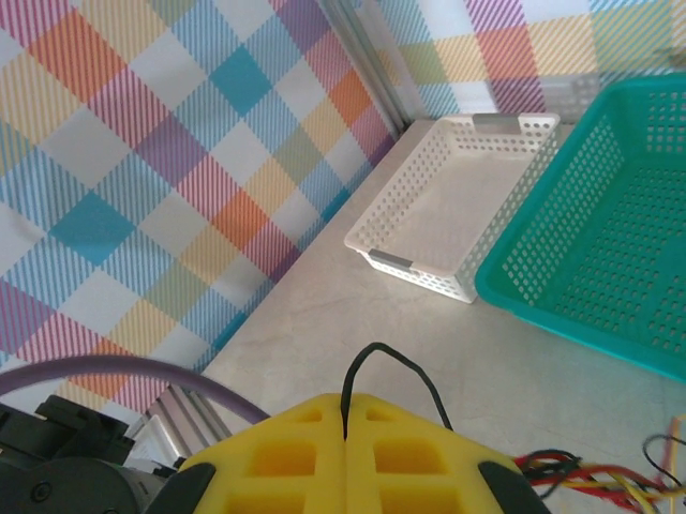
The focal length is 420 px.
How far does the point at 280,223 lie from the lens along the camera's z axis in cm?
85.4

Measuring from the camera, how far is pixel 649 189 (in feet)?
1.711

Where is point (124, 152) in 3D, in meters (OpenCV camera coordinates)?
(-0.330, -0.164, 0.647)

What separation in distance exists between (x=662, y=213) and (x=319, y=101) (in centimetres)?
60.4

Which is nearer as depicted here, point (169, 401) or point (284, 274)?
point (169, 401)

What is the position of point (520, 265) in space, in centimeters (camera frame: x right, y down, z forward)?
(20.6, 0.7, 47.5)

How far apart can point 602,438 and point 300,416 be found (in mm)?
429

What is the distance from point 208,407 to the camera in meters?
0.703

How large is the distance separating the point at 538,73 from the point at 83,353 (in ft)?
2.817

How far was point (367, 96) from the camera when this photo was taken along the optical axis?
91.0cm

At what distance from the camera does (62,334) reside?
2.165 ft

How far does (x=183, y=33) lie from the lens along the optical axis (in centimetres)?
65.5

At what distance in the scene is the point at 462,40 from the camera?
2.290 ft

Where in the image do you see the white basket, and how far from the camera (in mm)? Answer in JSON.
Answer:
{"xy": [450, 229], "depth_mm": 658}

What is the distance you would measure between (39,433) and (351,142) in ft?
2.593

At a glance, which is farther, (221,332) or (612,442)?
(221,332)

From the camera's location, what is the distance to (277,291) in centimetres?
80.0

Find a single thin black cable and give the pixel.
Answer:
(377, 347)

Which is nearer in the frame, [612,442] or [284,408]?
[612,442]
